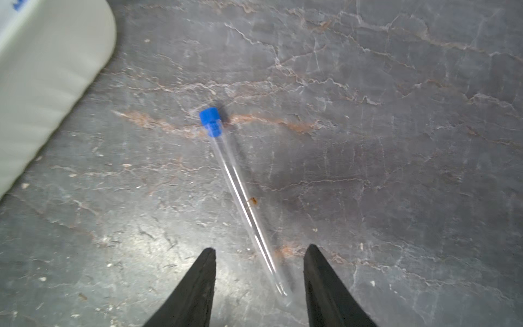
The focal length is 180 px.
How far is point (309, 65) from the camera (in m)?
0.16
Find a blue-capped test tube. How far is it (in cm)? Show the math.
Pixel: (209, 116)
Endpoints: (206, 109), (288, 306)
Apparent span = √((288 − 206)² + (306 − 109)²) = 213 px
Actual span ≈ 17.0 cm
Depth = focal length × actual span ÷ apparent span = 180 × 17.0 ÷ 213 = 14.4 cm
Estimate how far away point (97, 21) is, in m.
0.13
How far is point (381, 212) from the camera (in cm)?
15.7
